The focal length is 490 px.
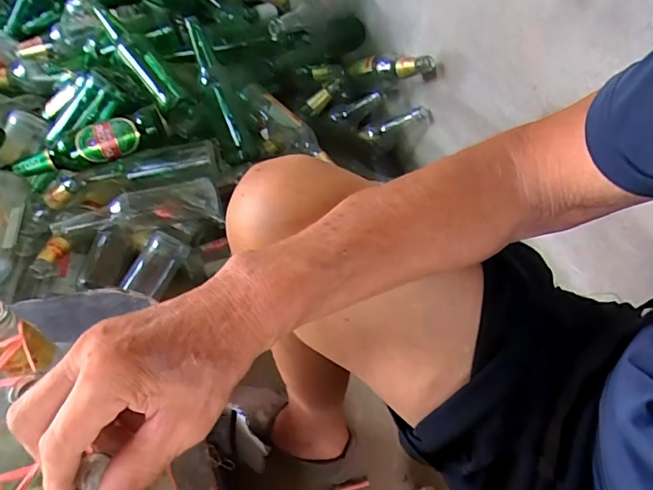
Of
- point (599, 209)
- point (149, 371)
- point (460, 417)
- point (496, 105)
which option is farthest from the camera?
point (496, 105)

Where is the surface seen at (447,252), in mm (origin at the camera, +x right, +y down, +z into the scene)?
(87, 5, 348)

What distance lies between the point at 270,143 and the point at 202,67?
188mm

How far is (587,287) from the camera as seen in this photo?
0.72 m

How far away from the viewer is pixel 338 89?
107.0 centimetres

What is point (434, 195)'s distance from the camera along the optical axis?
34.7 cm

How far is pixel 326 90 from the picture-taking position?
3.354 ft

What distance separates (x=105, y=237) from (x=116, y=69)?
0.38 m

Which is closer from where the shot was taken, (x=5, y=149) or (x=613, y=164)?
(x=613, y=164)

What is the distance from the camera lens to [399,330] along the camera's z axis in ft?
1.31

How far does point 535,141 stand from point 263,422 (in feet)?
1.79

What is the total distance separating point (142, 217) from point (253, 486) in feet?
1.59

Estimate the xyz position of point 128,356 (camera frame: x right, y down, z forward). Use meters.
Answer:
(-0.102, 0.057, 0.249)

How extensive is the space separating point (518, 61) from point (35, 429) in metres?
0.70

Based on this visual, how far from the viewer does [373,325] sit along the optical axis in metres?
0.40

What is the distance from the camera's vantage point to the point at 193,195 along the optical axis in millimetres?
903

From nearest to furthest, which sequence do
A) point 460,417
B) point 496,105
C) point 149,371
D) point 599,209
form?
point 149,371 < point 599,209 < point 460,417 < point 496,105

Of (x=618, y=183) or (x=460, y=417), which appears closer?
(x=618, y=183)

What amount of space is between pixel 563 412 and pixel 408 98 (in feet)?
2.38

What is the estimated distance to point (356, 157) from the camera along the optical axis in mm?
1038

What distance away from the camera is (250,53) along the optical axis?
3.297ft

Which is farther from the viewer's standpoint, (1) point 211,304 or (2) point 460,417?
(2) point 460,417

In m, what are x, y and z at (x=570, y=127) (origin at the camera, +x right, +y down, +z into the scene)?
(0.172, -0.083, 0.343)
